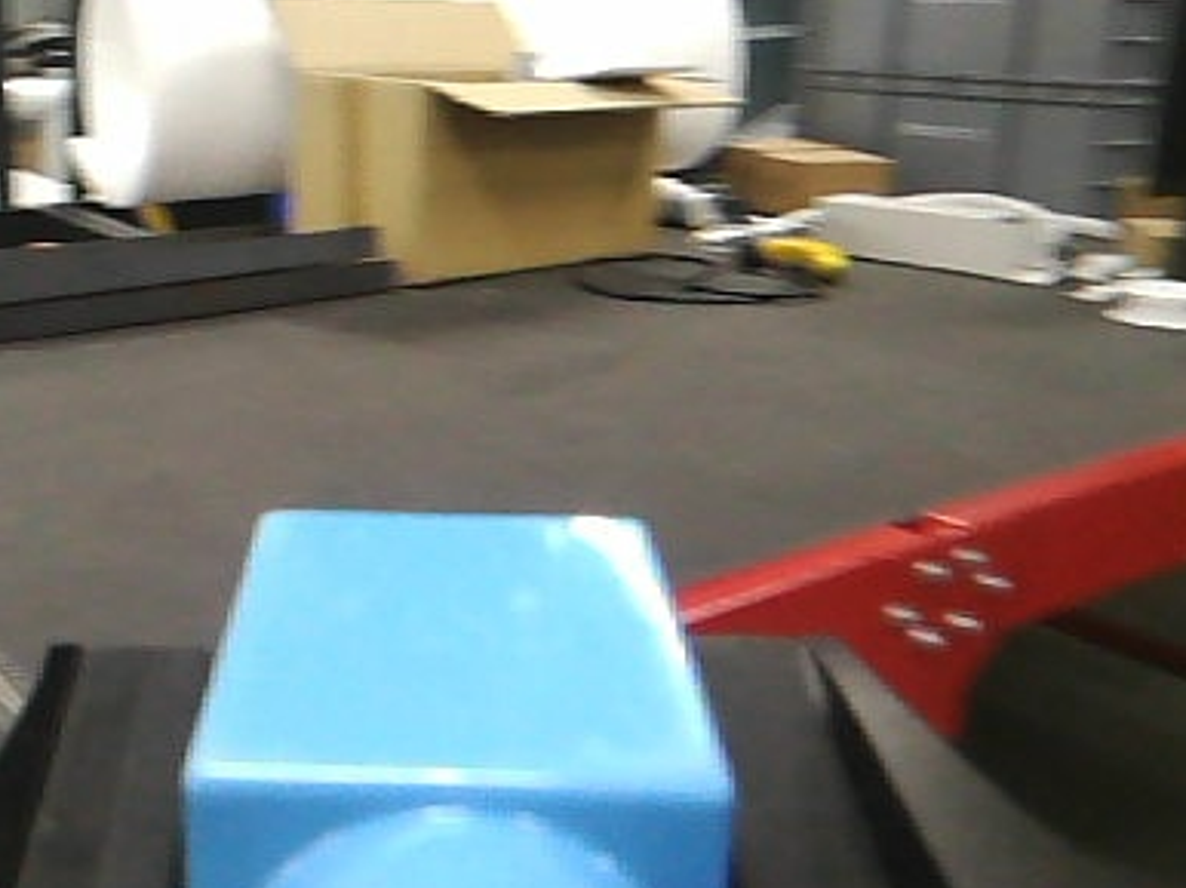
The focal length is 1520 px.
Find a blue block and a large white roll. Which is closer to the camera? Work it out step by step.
Blue block: pixel (453, 637), depth ≈ 9.6 cm
Large white roll: pixel (185, 69), depth ≈ 197.1 cm
Compare the depths: 9.6 < 197.1
Answer: blue block
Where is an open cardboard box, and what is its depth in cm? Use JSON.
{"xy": [468, 161], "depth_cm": 179.4}
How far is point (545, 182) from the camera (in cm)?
187.9
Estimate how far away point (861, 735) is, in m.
0.102
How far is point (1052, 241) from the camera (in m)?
1.872
